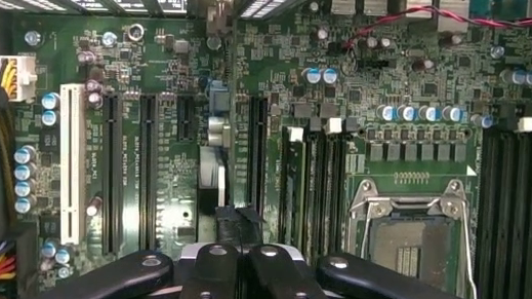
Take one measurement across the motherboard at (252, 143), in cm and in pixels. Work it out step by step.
Real size ≈ 27.3 cm
Edge pixels: (18, 137), (482, 149)
Apparent size = √((482 − 18)² + (149 − 137)²) = 464 px
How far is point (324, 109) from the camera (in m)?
0.23
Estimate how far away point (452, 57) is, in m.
0.24
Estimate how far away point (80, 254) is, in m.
0.23
